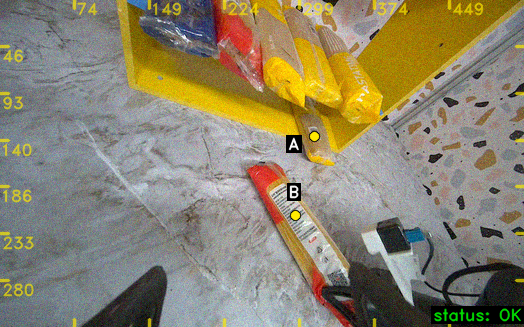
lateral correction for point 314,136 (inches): right 5
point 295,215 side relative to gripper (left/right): right
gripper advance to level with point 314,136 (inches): 14
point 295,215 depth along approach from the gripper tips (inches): 7
